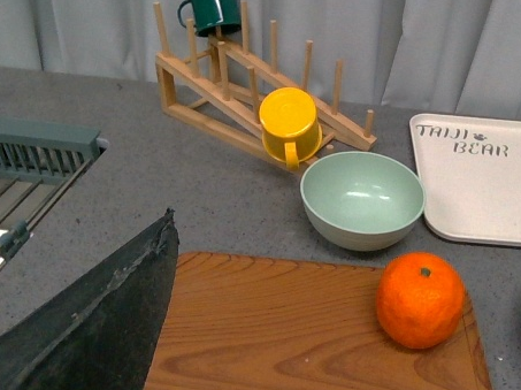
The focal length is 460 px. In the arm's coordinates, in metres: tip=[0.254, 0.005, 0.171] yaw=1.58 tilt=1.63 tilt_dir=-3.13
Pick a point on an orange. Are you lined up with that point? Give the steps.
Orange: at (420, 299)
Spot straight below the gripper: below the picture
Offset right in the picture: about 0.073 m
Offset up in the picture: about 0.186 m
Picture right, in the arm's axes = (cos(yaw), sin(yaw)) = (cos(1.58), sin(1.58)) = (-0.009, 1.000)
Picture up, in the arm's axes = (-sin(yaw), cos(yaw)) = (-1.000, -0.009)
Move = offset right * picture right + offset up * picture up = 0.073 * (-0.009, 1.000) + 0.186 * (-1.000, -0.009) = (-0.187, 0.071) m
Goal = tip + move = (0.254, 0.005) + (-0.187, 0.071) = (0.067, 0.076) m
Distance to move = sqrt((-0.187)^2 + 0.071^2) = 0.200 m
Lined up (within 0.02 m)? 0.200 >= 0.02, so no
